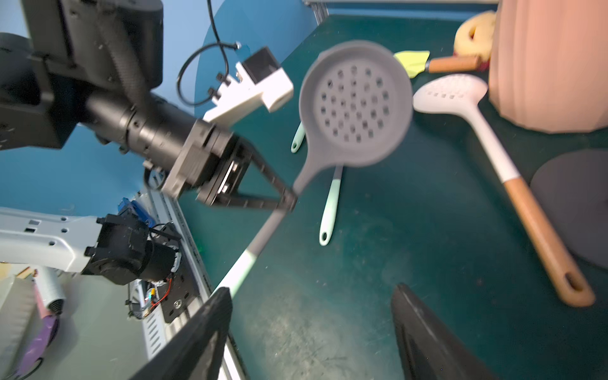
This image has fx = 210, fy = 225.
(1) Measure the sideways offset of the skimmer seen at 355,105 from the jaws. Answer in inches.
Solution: Best guess: 2.0 inches right.
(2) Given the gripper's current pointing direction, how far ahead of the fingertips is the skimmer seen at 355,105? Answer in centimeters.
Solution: The skimmer seen at 355,105: 17.0 centimeters.
